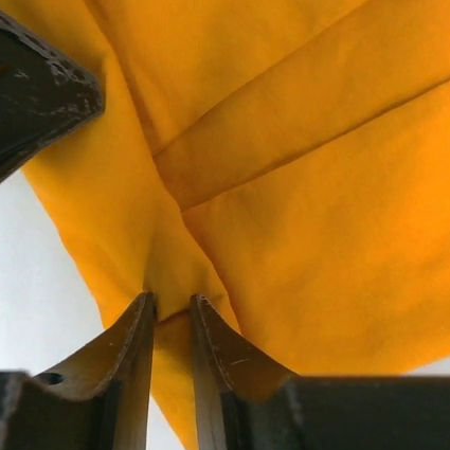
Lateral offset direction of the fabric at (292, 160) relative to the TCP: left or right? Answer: Right.
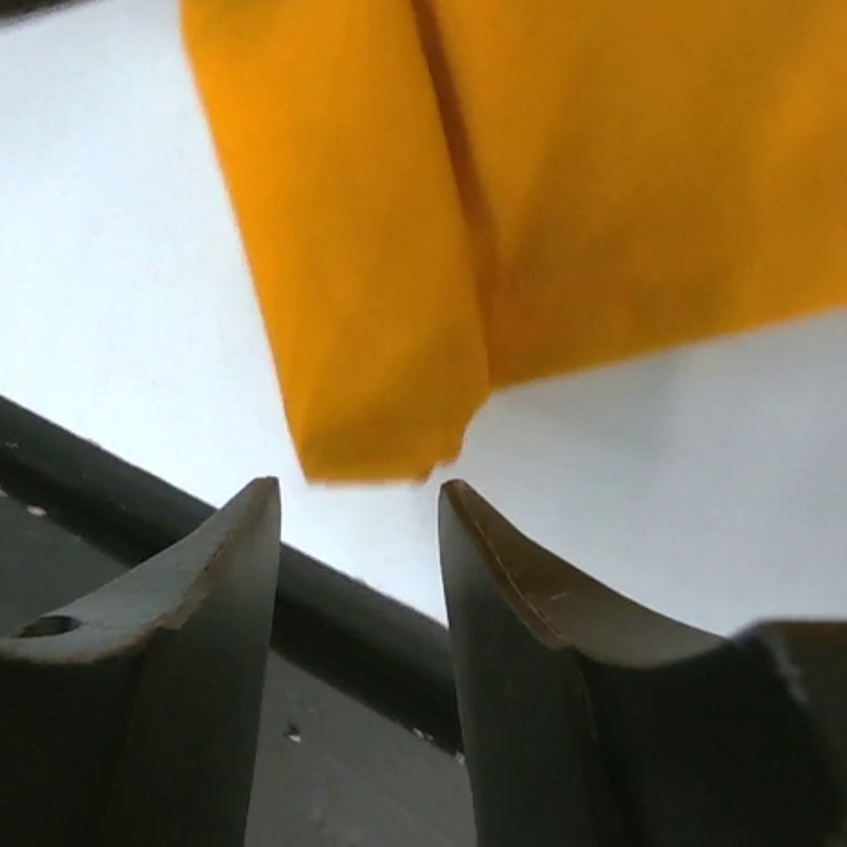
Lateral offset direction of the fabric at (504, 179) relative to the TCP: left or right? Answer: Right.
